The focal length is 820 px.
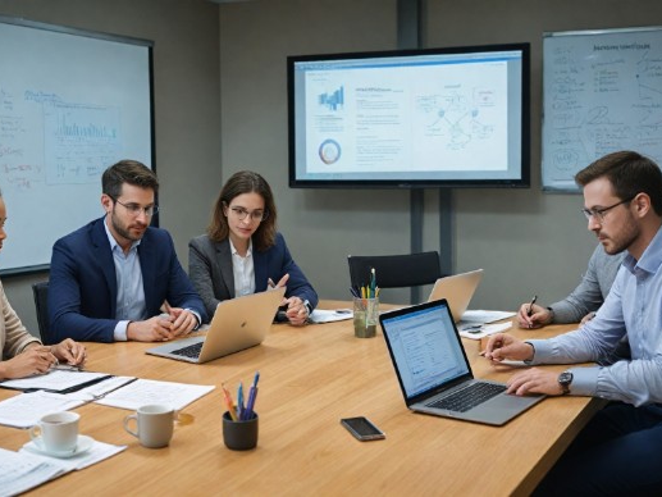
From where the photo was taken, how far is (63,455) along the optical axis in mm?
1642

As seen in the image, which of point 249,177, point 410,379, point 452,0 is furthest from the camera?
point 452,0

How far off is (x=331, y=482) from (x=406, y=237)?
3.85 metres

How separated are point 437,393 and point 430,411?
0.49 ft

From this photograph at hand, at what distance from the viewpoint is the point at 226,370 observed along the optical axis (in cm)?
241

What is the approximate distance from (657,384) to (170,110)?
396 centimetres

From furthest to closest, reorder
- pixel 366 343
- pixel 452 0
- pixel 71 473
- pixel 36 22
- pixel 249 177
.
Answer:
pixel 452 0 → pixel 36 22 → pixel 249 177 → pixel 366 343 → pixel 71 473

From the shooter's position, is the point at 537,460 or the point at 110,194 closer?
the point at 537,460

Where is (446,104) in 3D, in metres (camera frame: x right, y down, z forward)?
(0.69, -0.86, 4.92)

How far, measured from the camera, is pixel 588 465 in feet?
7.05

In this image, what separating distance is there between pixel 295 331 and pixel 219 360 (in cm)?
56

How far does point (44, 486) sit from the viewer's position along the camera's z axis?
1525mm

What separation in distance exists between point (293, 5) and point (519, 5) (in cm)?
153

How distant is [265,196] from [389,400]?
1.53 metres

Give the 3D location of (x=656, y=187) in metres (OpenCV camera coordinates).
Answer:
(0.94, -0.18, 2.39)

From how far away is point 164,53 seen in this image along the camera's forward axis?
5274mm

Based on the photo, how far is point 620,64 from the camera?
467 centimetres

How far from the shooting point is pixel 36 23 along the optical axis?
4205 mm

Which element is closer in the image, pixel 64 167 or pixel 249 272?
pixel 249 272

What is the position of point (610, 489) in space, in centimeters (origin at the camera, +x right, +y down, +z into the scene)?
(71, 62, 211)

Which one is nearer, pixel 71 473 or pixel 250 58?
pixel 71 473

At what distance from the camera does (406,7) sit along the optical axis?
16.9 ft

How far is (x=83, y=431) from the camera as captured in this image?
72.0 inches
